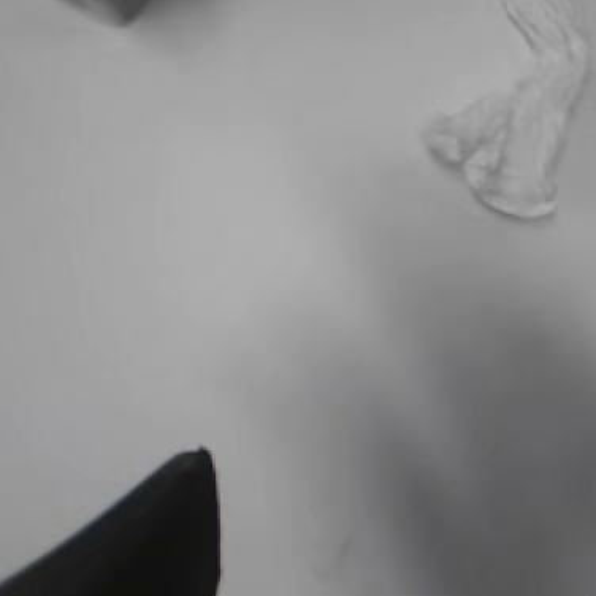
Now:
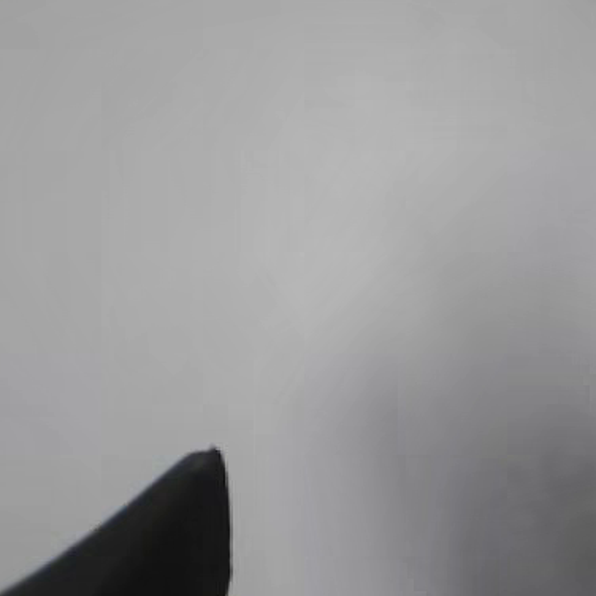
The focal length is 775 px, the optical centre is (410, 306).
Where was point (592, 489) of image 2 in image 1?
[343, 556]
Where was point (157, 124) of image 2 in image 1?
out of view
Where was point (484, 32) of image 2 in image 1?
[39, 140]
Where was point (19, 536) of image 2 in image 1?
out of view
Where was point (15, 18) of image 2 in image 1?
out of view
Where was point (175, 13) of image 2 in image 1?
out of view
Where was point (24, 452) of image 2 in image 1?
out of view
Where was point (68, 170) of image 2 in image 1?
out of view
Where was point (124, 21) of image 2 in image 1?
out of view
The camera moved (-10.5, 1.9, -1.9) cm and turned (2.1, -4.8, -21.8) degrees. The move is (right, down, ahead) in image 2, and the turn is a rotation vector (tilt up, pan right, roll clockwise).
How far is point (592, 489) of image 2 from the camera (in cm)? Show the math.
In image 1: (343, 556)
Lens distortion: small
Corrected for the turn = (343, 556) rotated by (-2.1, 4.8, 21.8) degrees = (313, 554)
Disparity in x = 313 - 592 = -279 px
Pixels from centre = 313 - 410 = -97 px
Depth = (focal length * move right - pixels from centre * move ahead) / disparity = (775 * (-10.5) - (-97) * (-1.9)) / (-279) = (-8137.5 - 184.3) / (-279) = -8321.8 / (-279) = 29.8 cm
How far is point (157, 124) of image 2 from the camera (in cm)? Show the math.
In image 1: out of view, so can't triangulate
Depth: about 30.6 cm
